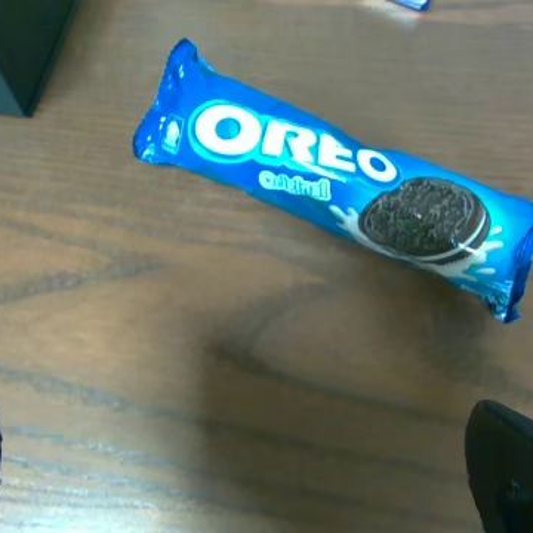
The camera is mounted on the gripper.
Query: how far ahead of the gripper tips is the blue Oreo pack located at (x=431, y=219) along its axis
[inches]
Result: 4.1 in.
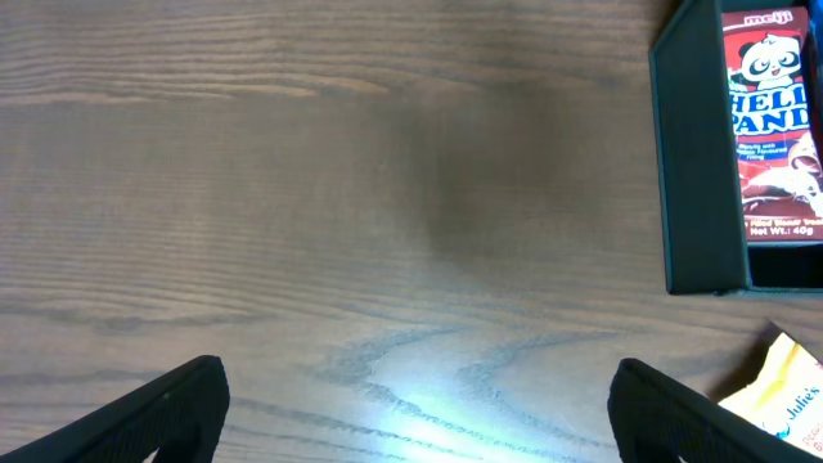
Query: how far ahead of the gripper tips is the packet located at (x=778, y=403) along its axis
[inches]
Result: 4.2 in.
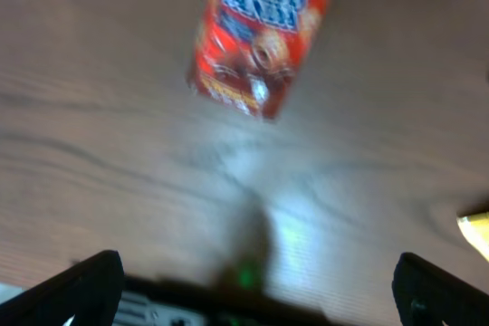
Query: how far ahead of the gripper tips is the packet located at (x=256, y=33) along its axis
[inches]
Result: 5.5 in.
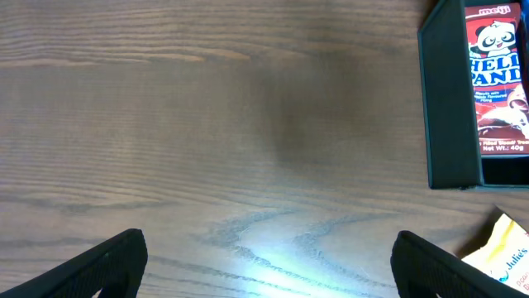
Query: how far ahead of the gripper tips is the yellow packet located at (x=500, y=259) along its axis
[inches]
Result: 4.2 in.
